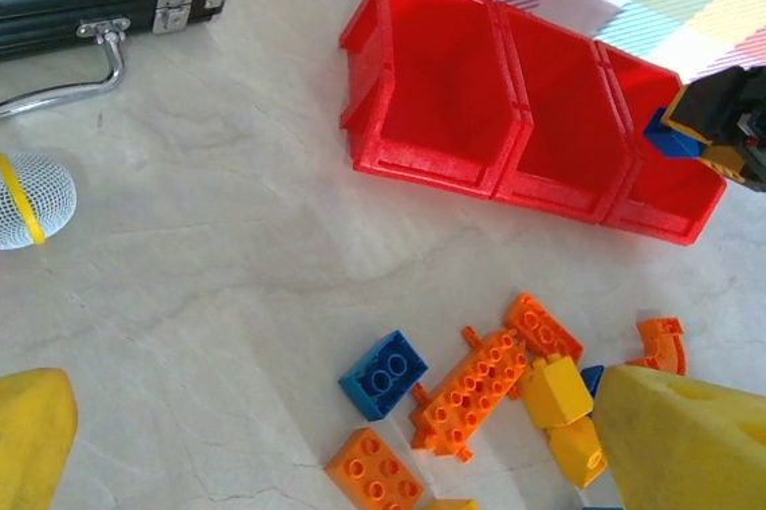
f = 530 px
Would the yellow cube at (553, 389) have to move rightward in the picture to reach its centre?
No.
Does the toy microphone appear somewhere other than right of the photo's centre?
Yes.
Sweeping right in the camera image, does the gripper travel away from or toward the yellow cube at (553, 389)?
Toward.
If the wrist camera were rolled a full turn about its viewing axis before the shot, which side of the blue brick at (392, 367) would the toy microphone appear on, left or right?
Left.
